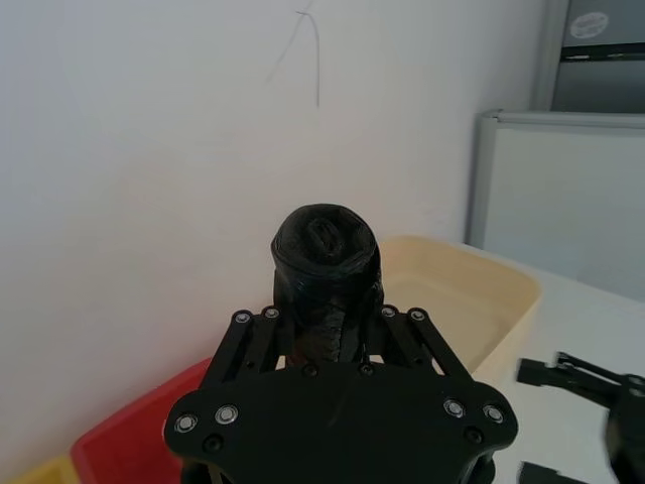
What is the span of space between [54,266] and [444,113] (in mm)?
657

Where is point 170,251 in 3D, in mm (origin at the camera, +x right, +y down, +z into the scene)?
(-160, 8, 422)

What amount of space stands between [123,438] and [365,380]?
38.6 cm

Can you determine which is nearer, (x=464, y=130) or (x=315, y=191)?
(x=315, y=191)

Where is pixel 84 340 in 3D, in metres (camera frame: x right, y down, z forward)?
(-0.233, 0.095, 0.386)

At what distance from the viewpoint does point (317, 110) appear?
0.513 metres

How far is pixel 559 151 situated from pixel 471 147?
186 millimetres

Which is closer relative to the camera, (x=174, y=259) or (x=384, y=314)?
(x=384, y=314)

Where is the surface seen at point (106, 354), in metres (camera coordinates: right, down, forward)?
(-0.221, 0.114, 0.405)

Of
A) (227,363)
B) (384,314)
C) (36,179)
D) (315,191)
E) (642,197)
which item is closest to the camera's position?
(227,363)

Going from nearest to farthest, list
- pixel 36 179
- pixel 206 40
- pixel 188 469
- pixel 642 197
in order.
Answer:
pixel 188 469 → pixel 36 179 → pixel 206 40 → pixel 642 197

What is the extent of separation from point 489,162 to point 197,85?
0.739m

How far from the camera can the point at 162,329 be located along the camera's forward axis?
1.445 feet

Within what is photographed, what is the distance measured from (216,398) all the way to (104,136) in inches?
12.87

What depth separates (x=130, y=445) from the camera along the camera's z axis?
0.400 metres

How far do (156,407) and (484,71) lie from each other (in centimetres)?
82.2

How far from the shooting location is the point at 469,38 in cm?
72.5

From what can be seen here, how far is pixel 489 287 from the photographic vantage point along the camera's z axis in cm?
60.9

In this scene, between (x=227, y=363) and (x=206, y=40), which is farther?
(x=206, y=40)

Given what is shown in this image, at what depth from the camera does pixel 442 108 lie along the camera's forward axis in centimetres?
72.2

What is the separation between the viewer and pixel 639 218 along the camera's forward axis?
30.98 inches

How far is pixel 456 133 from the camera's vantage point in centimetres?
78.2

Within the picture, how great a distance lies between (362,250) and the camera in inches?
6.05
